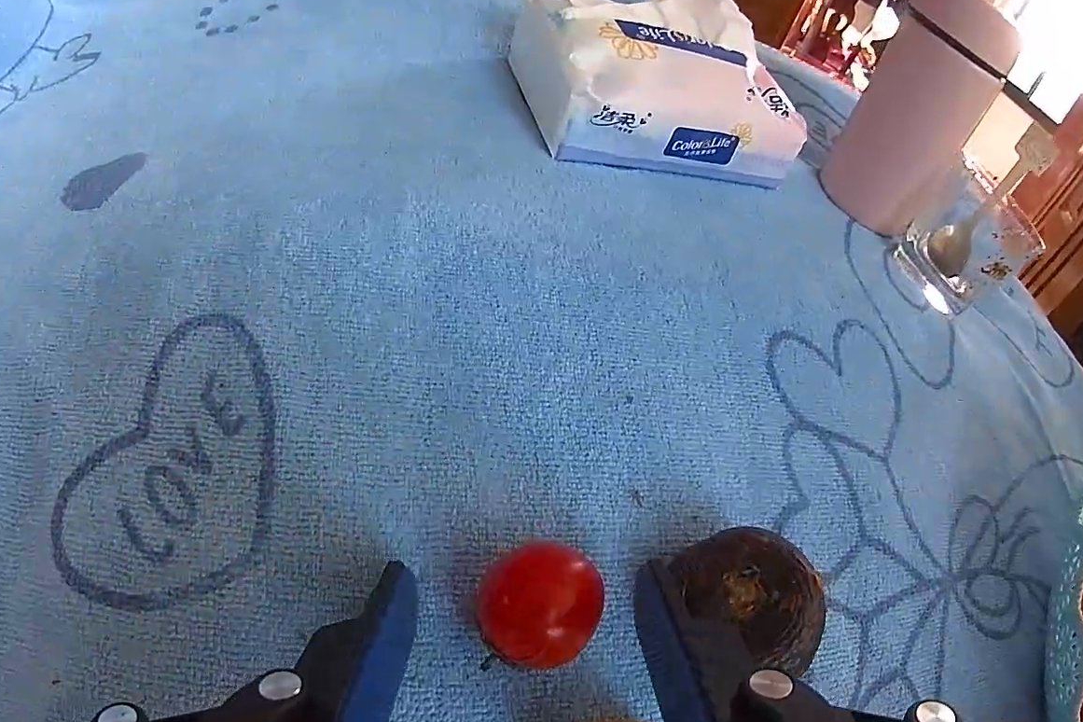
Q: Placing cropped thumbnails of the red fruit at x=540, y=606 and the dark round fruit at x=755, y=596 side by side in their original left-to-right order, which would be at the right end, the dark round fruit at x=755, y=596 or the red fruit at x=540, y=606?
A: The dark round fruit
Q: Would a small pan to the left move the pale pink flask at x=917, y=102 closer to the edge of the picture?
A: Yes
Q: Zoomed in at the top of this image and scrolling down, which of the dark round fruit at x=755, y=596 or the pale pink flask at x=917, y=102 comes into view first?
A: The pale pink flask
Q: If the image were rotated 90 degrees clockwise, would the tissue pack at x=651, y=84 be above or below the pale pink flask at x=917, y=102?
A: Above
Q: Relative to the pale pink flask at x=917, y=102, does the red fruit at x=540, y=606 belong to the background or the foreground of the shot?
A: The foreground
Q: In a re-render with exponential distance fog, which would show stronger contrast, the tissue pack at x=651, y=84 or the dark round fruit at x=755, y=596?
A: The dark round fruit
